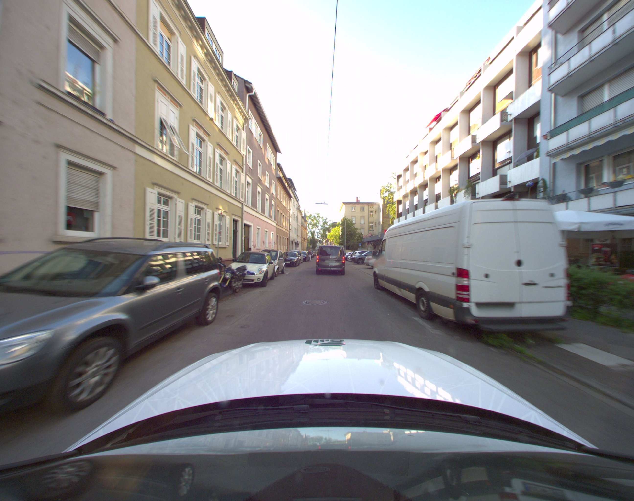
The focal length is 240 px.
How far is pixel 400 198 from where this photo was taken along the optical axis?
50425 millimetres

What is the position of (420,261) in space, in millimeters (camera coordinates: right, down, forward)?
(2374, 286, 5712)

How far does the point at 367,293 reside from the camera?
8403 millimetres

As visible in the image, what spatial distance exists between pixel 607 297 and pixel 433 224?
373cm

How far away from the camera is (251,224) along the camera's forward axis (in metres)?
20.2

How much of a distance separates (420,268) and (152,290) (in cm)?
521

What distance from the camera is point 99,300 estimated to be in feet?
8.54

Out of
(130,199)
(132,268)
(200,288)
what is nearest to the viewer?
(132,268)

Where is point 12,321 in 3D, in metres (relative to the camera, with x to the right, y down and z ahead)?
(-2.59, 0.60, 1.99)

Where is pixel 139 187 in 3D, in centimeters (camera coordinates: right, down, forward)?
(-611, -203, 798)

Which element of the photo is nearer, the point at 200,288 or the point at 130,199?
the point at 200,288

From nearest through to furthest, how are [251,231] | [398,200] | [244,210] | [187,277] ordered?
[187,277] < [244,210] < [251,231] < [398,200]

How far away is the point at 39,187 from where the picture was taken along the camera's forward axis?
5132mm

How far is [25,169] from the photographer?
16.1 feet

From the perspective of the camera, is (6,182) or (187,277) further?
(6,182)

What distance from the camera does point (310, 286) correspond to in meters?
9.82

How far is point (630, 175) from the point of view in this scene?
8.36 metres

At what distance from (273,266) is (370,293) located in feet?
18.7

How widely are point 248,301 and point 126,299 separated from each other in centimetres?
422

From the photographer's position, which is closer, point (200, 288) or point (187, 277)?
point (187, 277)

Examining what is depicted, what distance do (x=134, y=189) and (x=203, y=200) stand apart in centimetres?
445

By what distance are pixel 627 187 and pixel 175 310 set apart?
14088 millimetres

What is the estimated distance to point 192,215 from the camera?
11.0 meters
